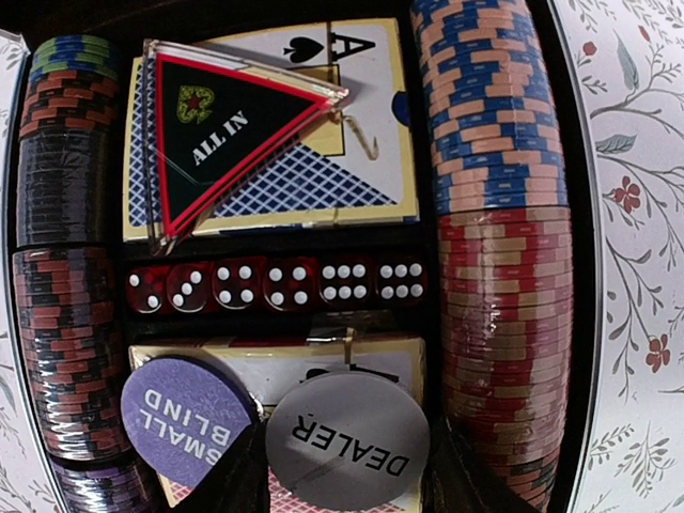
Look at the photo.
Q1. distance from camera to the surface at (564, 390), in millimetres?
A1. It's about 82 millimetres away.

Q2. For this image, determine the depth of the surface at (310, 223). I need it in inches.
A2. About 3.9 inches from the camera.

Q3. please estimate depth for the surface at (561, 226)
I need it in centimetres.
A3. 8.0 centimetres, roughly.

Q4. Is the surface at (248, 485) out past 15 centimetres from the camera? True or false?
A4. False.

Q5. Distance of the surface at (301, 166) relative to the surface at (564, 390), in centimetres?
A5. Approximately 9.6 centimetres.

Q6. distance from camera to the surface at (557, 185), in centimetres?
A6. The surface at (557, 185) sits about 7.9 centimetres away.

